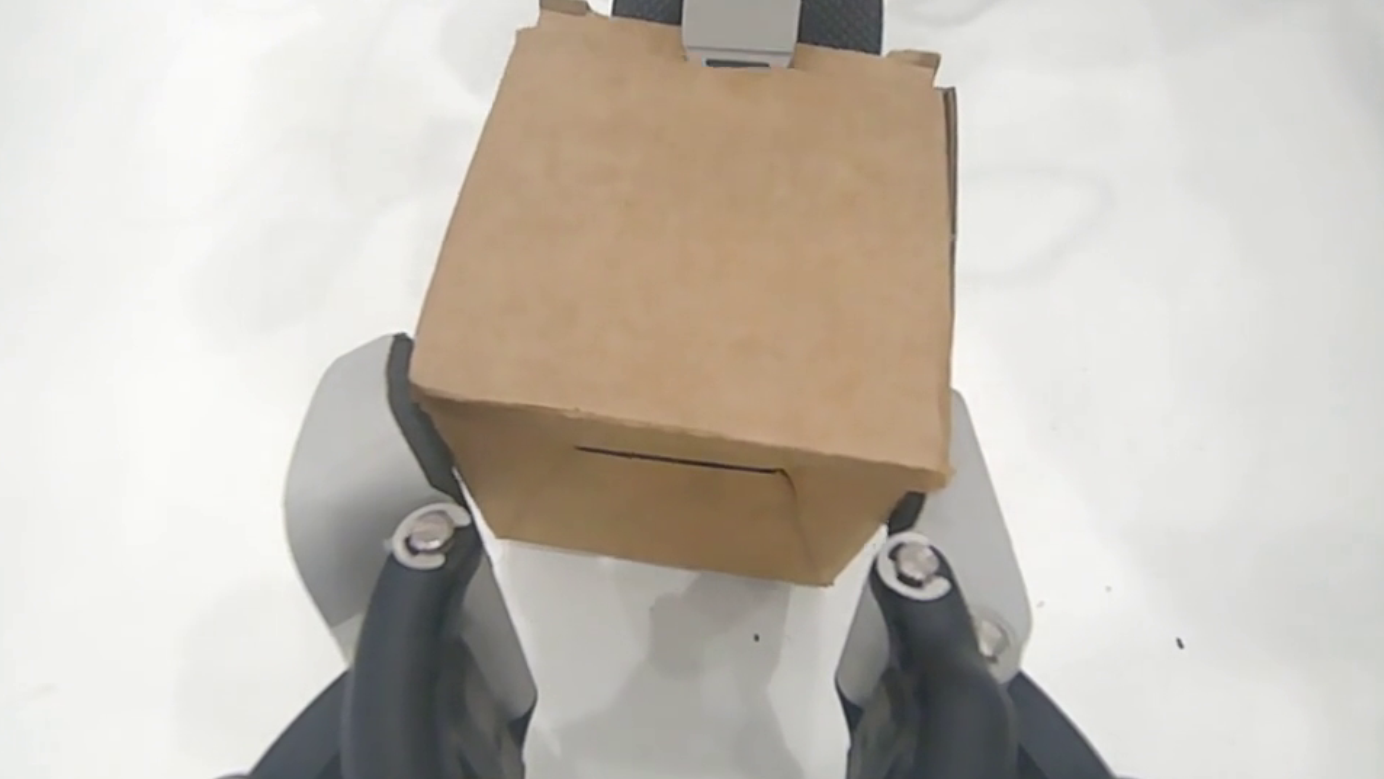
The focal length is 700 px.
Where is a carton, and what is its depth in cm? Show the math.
Position in the image: (697, 253)
Edges: (437, 263), (951, 331)
Size in the image = √((951 − 437)² + (331 − 263)²) = 518 px
Real size ≈ 7.6 cm
Distance = focal length × real size ÷ size in the image = 700 × 7.6 ÷ 518 = 10.3 cm
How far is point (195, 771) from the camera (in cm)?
15.1
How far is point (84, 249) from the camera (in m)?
0.21
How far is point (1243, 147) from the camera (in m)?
0.22
